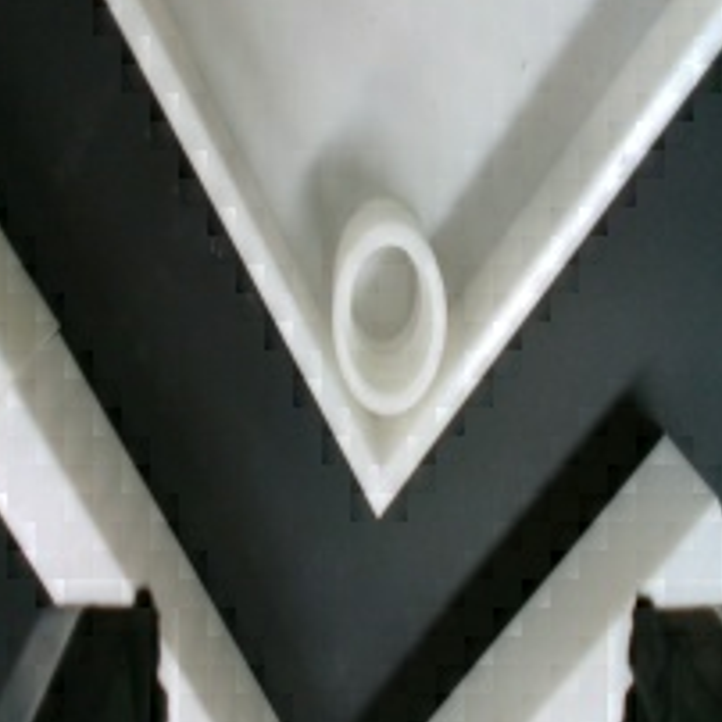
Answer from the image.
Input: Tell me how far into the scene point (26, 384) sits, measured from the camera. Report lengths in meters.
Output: 0.167
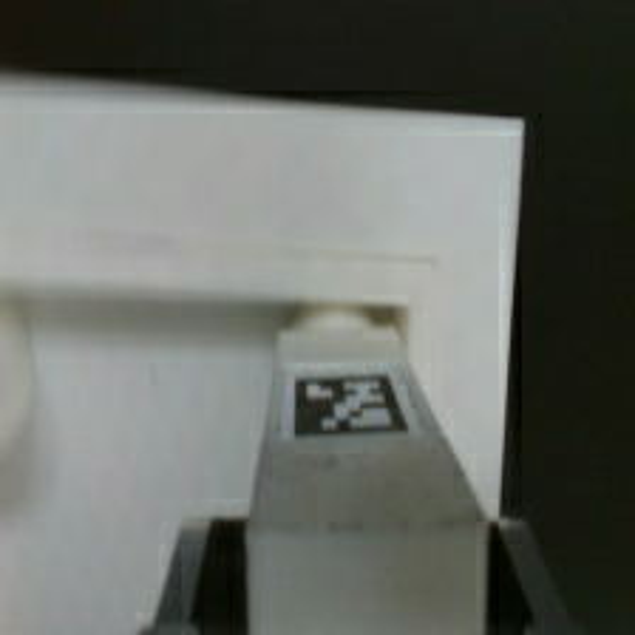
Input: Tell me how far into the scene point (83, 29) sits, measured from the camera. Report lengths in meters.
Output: 0.135
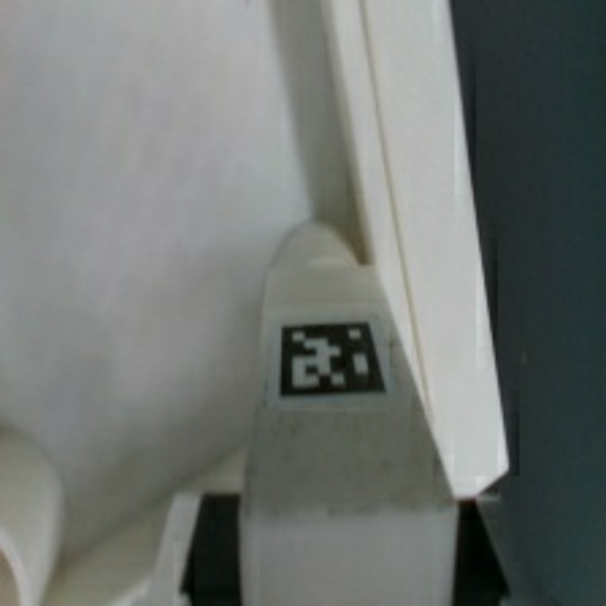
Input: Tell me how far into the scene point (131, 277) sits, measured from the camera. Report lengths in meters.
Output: 0.141
